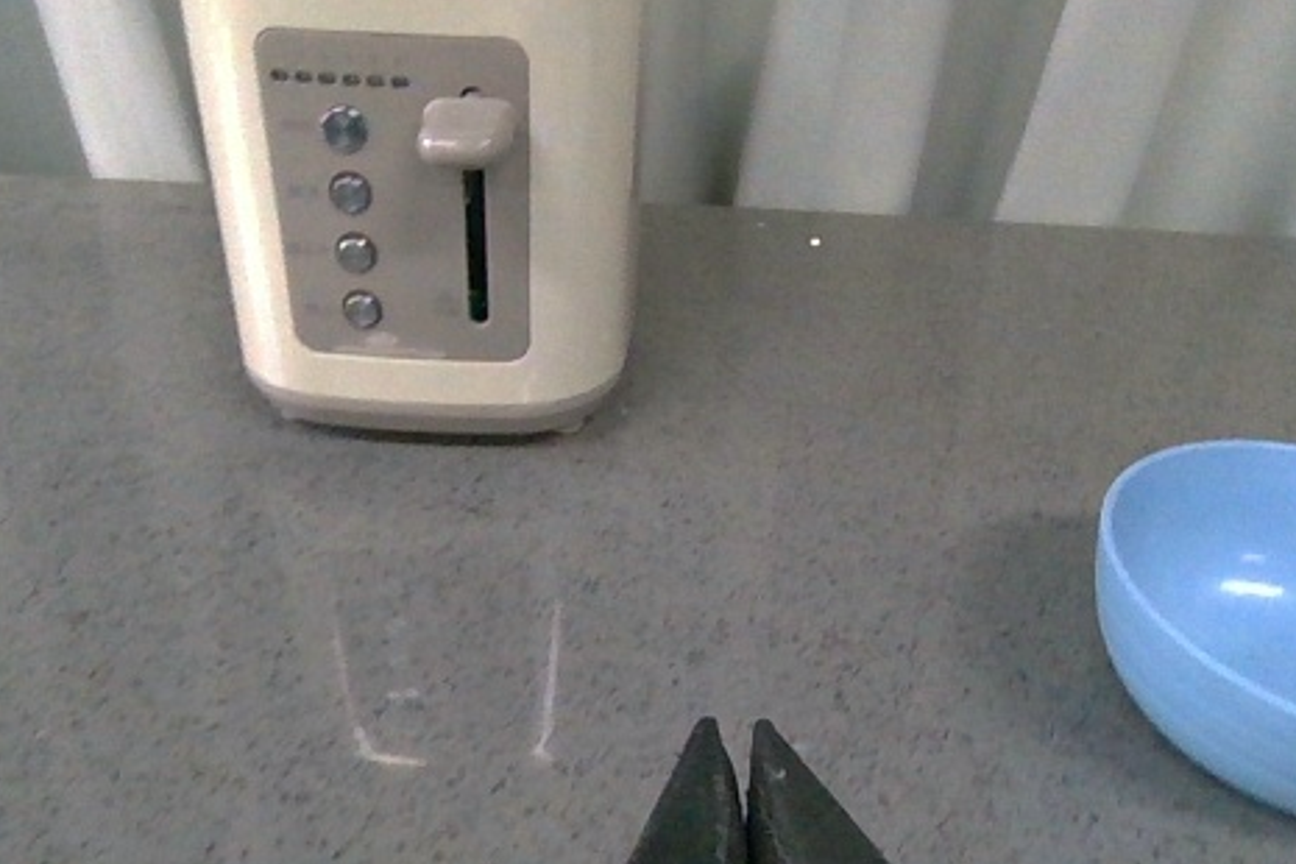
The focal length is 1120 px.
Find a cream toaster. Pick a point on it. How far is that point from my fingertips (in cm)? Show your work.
Where the fingertips would meet: at (712, 760), depth ≈ 10.2 cm
Cream toaster: at (425, 151), depth ≈ 32.5 cm
Ahead = object depth - fingertip depth = 32.5 - 10.2 = 22.3 cm
Right of the fingertips ≈ -6.4 cm
Down from the fingertips ≈ -13.1 cm
Straight-line distance = √(ahead² + right² + down²) = √(22.3² + (-6.4)² + (-13.1)²) = 26.6 cm
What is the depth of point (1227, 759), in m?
0.272
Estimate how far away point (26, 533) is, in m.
0.380
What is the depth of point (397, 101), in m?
0.342
